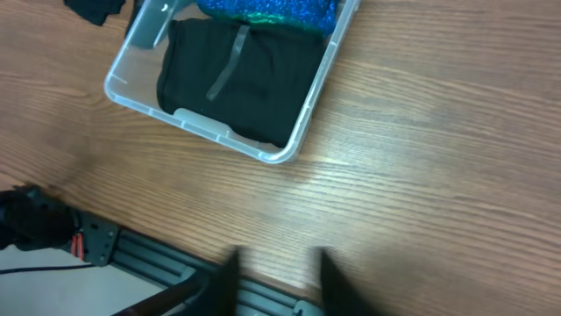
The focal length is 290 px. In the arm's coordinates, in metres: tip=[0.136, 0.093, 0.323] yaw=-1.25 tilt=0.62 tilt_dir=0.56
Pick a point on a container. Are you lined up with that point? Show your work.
Container: pixel (131, 79)
Where the gripper would land if it went straight down: (317, 218)
Offset right in the picture ≈ -0.255 m
Offset up in the picture ≈ 0.196 m
Picture right, in the arm's axes = (cos(yaw), sin(yaw)) = (cos(-1.25), sin(-1.25)) = (0.315, -0.949)
Picture up, in the arm's axes = (-sin(yaw), cos(yaw)) = (0.949, 0.315)
Move = offset right · picture right + offset up · picture up = -0.255 · (0.315, -0.949) + 0.196 · (0.949, 0.315) = (0.106, 0.304) m
New position = tip + move = (0.136, 0.093) + (0.106, 0.304) = (0.242, 0.397) m
Length of the move = √(0.106² + 0.304²) = 0.322 m
Lined up (within 0.02 m)? 0.322 ≥ 0.02, so no
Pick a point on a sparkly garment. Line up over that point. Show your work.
Sparkly garment: pixel (310, 14)
Where the gripper would land if it went straight down: (317, 218)
Offset right in the picture ≈ -0.001 m
Offset up in the picture ≈ 0.277 m
Picture right, in the arm's axes = (cos(yaw), sin(yaw)) = (cos(-1.25), sin(-1.25)) = (0.315, -0.949)
Picture up, in the arm's axes = (-sin(yaw), cos(yaw)) = (0.949, 0.315)
Move = offset right · picture right + offset up · picture up = -0.001 · (0.315, -0.949) + 0.277 · (0.949, 0.315) = (0.263, 0.088) m
New position = tip + move = (0.136, 0.093) + (0.263, 0.088) = (0.399, 0.181) m
Length of the move = √(0.263² + 0.088²) = 0.277 m
Lined up before the move (within 0.02 m)? 0.277 ≥ 0.02, so no
